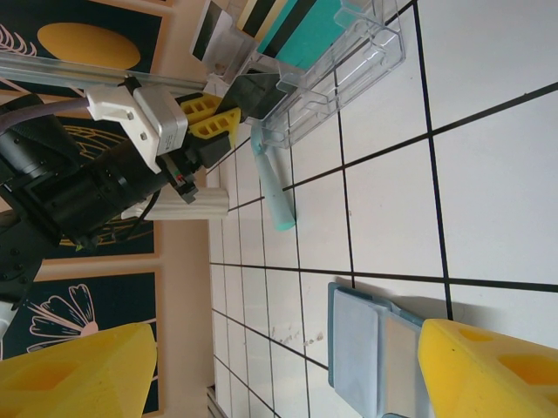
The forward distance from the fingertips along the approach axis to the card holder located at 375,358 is 4.8 in.
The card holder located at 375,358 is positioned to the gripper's right.
